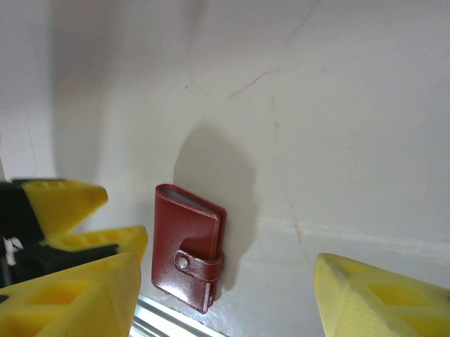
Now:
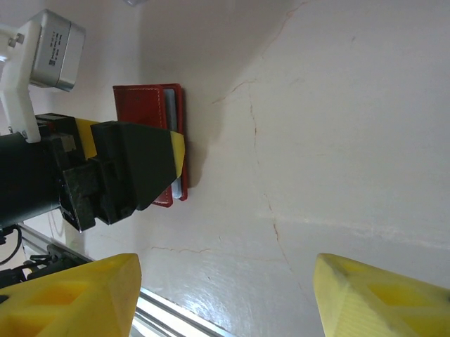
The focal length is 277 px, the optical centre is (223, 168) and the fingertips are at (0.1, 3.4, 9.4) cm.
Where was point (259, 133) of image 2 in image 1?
[280, 127]
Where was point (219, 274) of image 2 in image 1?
[231, 280]
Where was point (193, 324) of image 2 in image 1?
[201, 335]
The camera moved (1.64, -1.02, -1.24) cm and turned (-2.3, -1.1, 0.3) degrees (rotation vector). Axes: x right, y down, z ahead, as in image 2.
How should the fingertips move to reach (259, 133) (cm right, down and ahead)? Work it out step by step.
In image 1: (280, 127)
Lens distortion: small
Without the rotation = (280, 127) rotated by (2.3, 1.1, -0.3) degrees = (286, 115)
Shift in x = 286 - 259 = 27 px
Pixels from centre = 286 - 223 = 63 px
Depth = (focal length * move right - pixels from centre * move ahead) / shift = (277 * 1.64 - 63 * (-1.24)) / 27 = (454.28 - (-78.12)) / 27 = 532.4 / 27 = 19.7 cm
Right of the camera = (x - centre x) * depth / focal length = (259 - 223) * 19.7 / 277 = 2.6 cm
Down from the camera = (y - centre y) * depth / focal length = (133 - 168) * 19.7 / 277 = -2.5 cm
Offset = (right, down, depth) - fingertips = (2.6, -2.5, 19.7) - (0.1, 3.4, 9.4) = (2.5, -5.9, 10.3) cm
Between the fingers? no
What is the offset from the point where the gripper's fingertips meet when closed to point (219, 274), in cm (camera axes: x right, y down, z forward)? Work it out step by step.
In image 1: (231, 280)
Lens distortion: small
Without the rotation = (231, 280) rotated by (2.3, 1.1, -0.3) degrees = (237, 267)
Shift in x = 237 - 219 = 18 px
Pixels from centre = 237 - 223 = 14 px
Depth = (focal length * move right - pixels from centre * move ahead) / shift = (277 * 1.64 - 14 * (-1.24)) / 18 = (454.28 - (-17.36)) / 18 = 471.64 / 18 = 26.2 cm
Right of the camera = (x - centre x) * depth / focal length = (219 - 223) * 26.2 / 277 = -0.4 cm
Down from the camera = (y - centre y) * depth / focal length = (274 - 168) * 26.2 / 277 = 10.0 cm
Offset = (right, down, depth) - fingertips = (-0.4, 10.0, 26.2) - (0.1, 3.4, 9.4) = (-0.5, 6.6, 16.8) cm
Between the fingers? no
